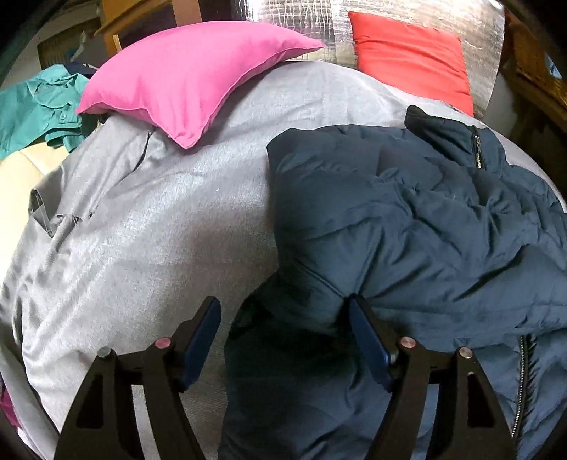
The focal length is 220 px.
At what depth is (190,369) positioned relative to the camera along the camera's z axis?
0.216 feet

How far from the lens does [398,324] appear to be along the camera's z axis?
0.323 ft

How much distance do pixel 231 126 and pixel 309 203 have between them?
27.8cm

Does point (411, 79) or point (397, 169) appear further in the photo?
point (411, 79)

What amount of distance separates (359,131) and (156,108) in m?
0.248

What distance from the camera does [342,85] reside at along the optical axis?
311mm

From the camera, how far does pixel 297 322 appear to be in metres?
0.118

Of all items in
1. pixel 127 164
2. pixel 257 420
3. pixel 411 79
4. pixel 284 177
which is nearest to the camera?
pixel 257 420

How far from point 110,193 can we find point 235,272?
0.897ft

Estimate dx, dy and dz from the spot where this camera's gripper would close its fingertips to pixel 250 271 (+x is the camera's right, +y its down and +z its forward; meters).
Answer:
(-0.024, -0.014, 0.027)

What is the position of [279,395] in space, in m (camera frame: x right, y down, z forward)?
(-0.002, 0.082, 0.096)

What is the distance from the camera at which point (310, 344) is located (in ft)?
0.370

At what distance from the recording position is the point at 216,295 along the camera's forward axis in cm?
14.8

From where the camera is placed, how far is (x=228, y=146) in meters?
0.248

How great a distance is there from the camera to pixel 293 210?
13.3cm

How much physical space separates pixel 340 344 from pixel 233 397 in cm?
6.8

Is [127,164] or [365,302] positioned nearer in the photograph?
[365,302]

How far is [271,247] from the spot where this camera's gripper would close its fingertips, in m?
0.051

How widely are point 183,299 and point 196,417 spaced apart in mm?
87

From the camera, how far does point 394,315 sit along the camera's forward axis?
0.100 m

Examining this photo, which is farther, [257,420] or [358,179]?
[358,179]

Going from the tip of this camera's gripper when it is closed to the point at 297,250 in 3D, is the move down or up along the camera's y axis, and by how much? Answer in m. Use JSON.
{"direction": "up", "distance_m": 0.031}

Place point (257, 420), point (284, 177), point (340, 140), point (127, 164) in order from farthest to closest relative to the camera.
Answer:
point (127, 164) > point (340, 140) > point (284, 177) > point (257, 420)

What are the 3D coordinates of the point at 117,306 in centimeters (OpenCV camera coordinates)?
(-14.6, 5.6, 14.4)

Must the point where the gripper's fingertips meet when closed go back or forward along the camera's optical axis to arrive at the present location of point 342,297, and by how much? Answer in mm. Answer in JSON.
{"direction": "back", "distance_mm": 23}

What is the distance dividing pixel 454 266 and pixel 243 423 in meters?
0.146

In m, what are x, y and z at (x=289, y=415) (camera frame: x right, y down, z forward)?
(0.003, 0.092, 0.089)
